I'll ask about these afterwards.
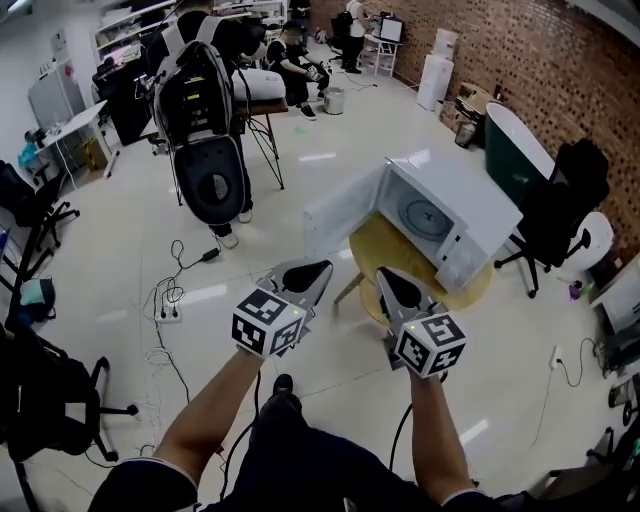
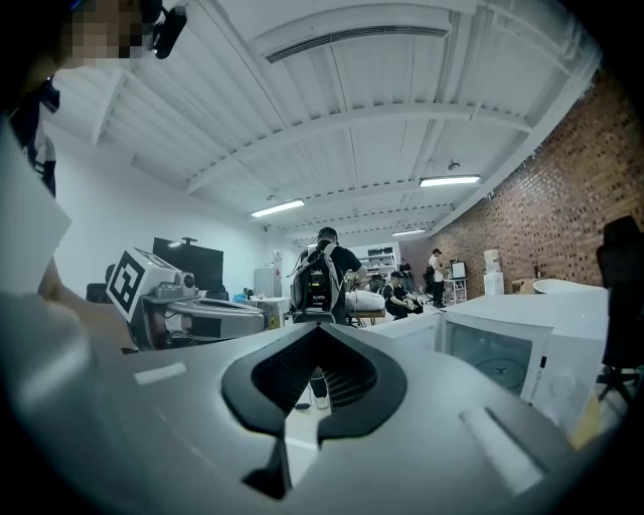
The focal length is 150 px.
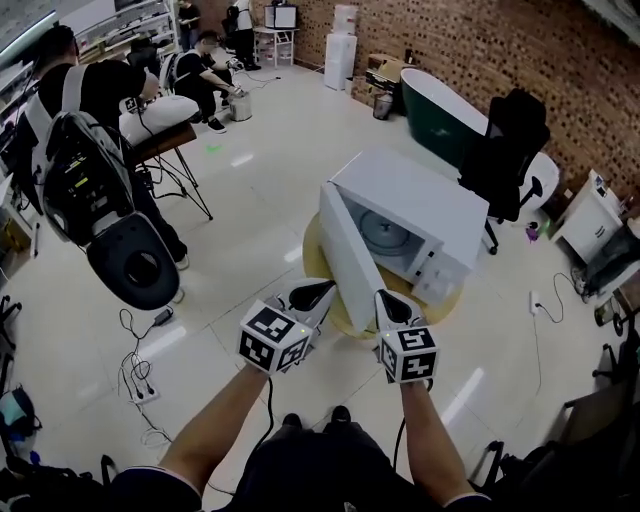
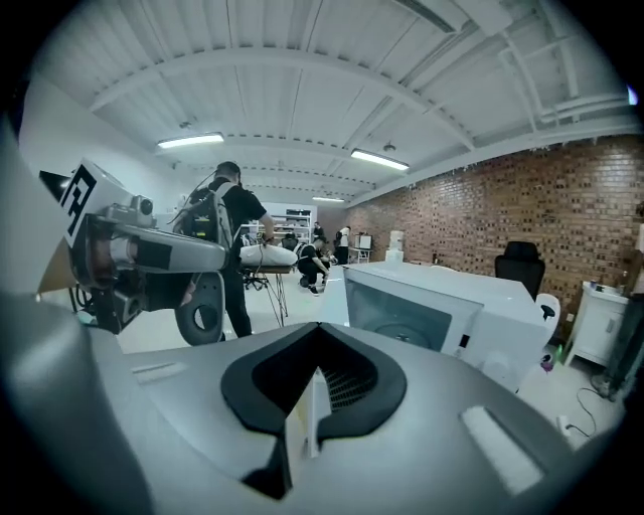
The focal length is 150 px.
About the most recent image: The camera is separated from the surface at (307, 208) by 5.1 metres.
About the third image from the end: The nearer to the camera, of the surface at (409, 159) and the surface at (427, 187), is the surface at (409, 159).
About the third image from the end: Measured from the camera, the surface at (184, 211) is 2.2 metres away.
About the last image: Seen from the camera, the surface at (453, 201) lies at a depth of 2.2 metres.
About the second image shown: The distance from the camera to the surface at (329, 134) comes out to 1.7 metres.
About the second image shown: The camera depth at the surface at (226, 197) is 2.9 metres.
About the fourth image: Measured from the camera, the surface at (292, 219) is 5.0 metres away.
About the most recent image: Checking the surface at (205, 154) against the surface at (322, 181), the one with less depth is the surface at (205, 154).
